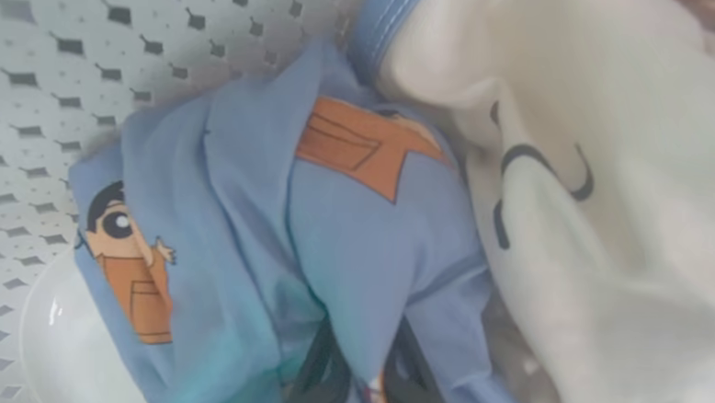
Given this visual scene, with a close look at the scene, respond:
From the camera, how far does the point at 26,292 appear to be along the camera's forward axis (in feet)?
0.44

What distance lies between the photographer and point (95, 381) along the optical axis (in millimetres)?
173

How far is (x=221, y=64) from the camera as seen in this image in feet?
0.39

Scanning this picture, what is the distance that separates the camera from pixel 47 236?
124 millimetres

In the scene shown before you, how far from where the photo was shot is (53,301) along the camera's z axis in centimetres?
14.8

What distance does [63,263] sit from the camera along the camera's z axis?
0.460ft

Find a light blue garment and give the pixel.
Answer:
[343, 223]

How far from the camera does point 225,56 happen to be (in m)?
0.12

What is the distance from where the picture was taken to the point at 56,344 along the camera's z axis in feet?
0.52
